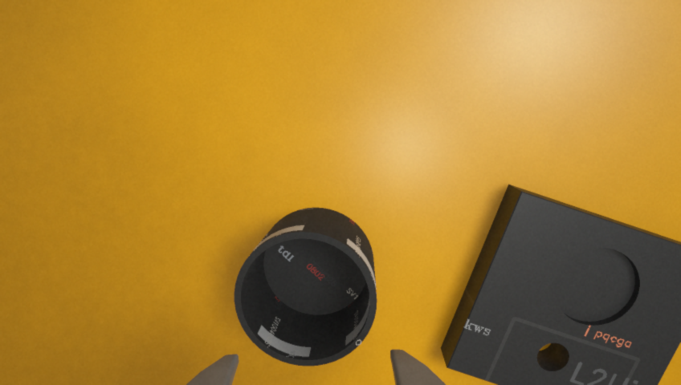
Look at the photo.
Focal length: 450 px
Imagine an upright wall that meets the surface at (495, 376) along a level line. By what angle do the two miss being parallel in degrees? 90
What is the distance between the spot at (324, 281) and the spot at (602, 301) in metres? 0.133
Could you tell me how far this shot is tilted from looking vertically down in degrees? 11
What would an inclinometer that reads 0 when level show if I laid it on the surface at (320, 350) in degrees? 90
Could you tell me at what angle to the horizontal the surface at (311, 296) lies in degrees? 0
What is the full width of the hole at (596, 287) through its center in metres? 0.038
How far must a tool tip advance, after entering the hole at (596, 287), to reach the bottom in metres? 0.004
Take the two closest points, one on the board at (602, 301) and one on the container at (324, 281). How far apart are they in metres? 0.046
